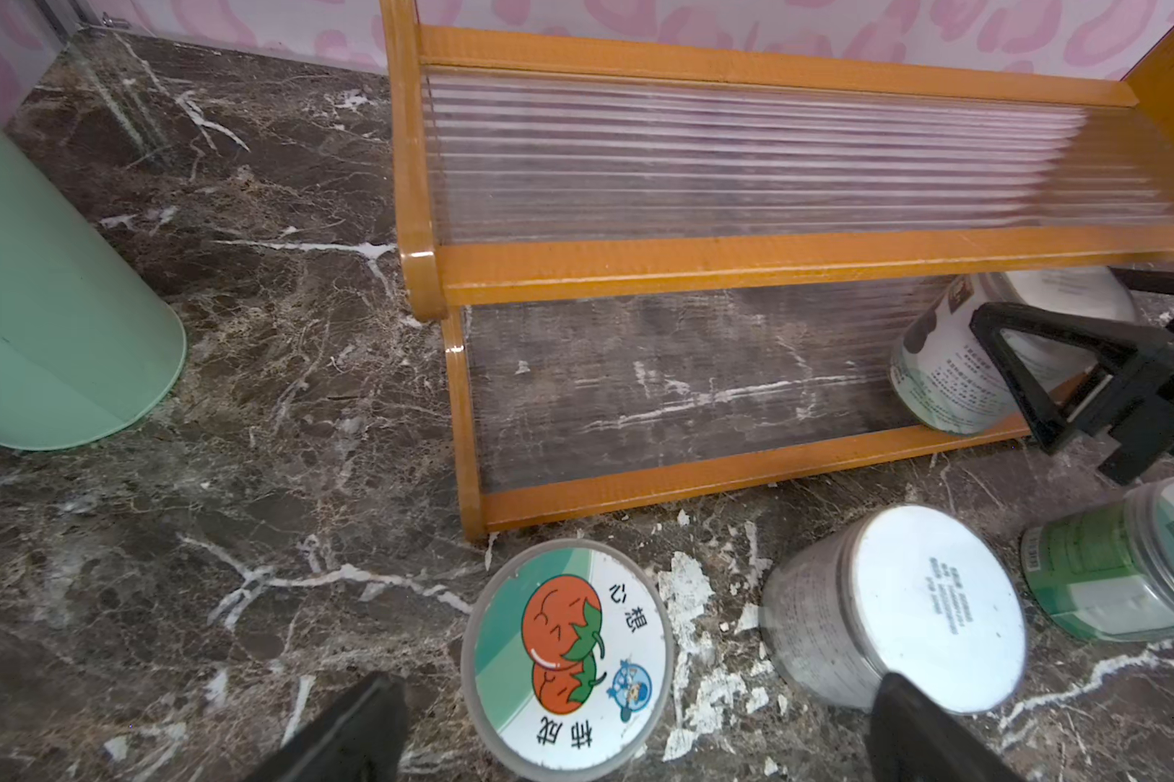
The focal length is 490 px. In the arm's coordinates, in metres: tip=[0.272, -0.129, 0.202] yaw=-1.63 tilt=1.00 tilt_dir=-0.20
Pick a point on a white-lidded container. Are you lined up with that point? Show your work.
White-lidded container: pixel (953, 379)
Going straight down, the gripper lands at: (580, 708)
Gap right in the picture ≈ 0.220 m
Gap up in the picture ≈ 0.163 m
Picture right, in the arm's axes = (cos(yaw), sin(yaw)) = (cos(-1.63), sin(-1.63)) = (-0.059, -0.998)
Picture up, in the arm's axes = (-sin(yaw), cos(yaw)) = (0.998, -0.059)
Move = gap right × picture right + gap up × picture up = 0.220 × (-0.059, -0.998) + 0.163 × (0.998, -0.059) = (0.150, -0.229) m
Target = tip + move = (0.272, -0.129) + (0.150, -0.229) = (0.422, -0.358) m
Length of the move = √(0.150² + (-0.229)²) = 0.274 m
Lined up (within 0.02 m)? 0.274 ≥ 0.02, so no
